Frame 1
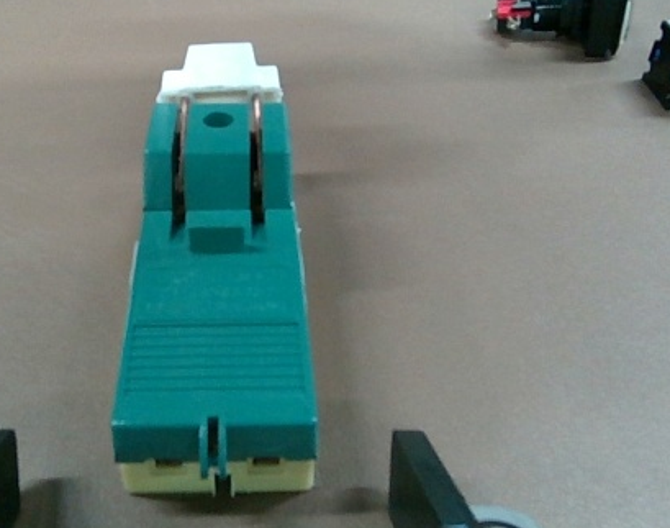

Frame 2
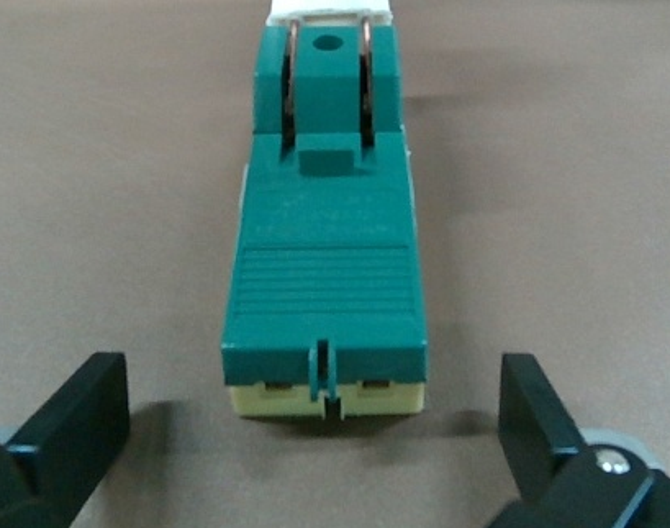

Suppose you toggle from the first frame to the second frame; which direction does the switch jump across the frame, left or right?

right

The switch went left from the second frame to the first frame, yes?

yes

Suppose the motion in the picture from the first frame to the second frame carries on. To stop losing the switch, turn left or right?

right

